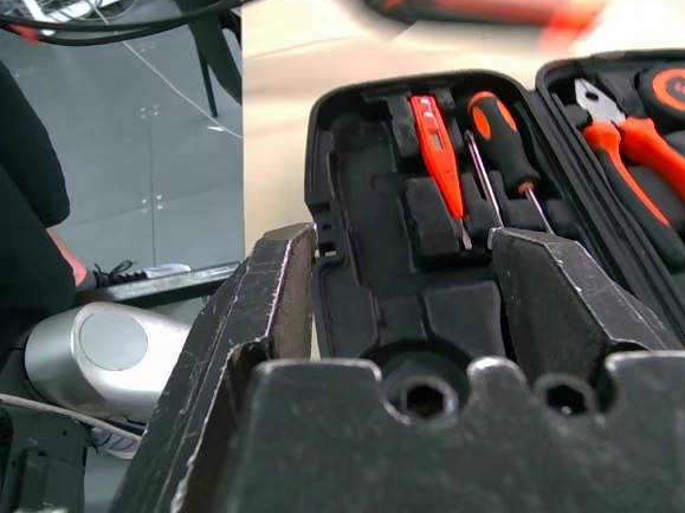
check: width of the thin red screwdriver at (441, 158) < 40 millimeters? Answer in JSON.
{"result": true}
